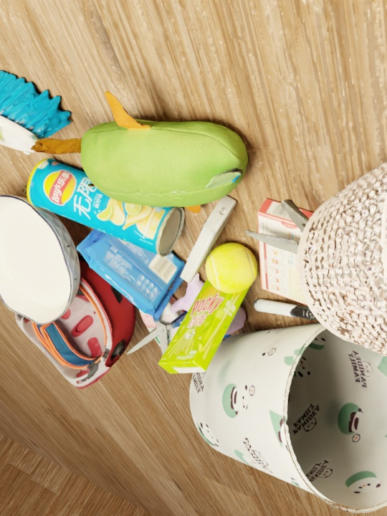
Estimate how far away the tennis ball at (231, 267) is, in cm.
83.9
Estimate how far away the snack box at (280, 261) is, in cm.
78.2
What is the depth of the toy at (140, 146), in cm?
73.2
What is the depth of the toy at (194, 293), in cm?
97.8
